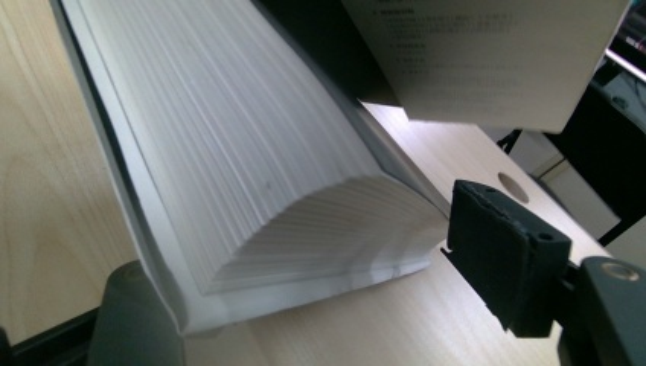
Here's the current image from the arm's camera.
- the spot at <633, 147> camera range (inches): 29.5
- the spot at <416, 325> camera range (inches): 7.6
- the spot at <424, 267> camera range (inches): 8.9
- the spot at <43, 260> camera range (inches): 4.8
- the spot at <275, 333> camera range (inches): 5.8
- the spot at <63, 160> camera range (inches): 6.0
